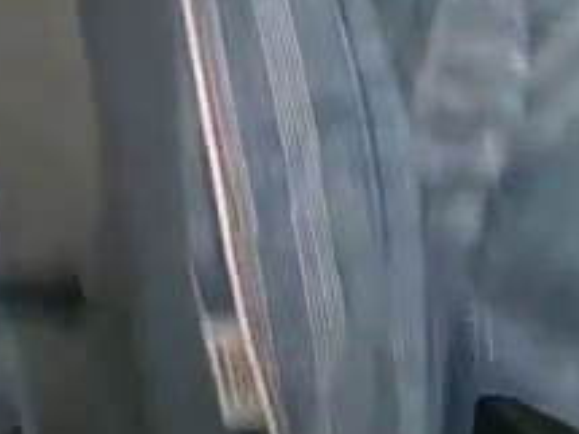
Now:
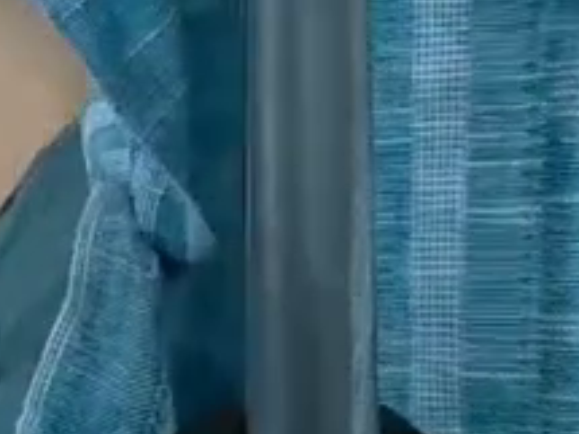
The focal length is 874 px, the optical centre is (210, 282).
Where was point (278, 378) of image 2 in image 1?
moved
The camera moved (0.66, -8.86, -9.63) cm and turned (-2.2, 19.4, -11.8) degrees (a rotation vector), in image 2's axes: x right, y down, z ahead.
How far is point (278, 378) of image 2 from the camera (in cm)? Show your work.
Same point in image 1: it moved, so can't triangulate
Estimated depth ≈ 7.8 cm
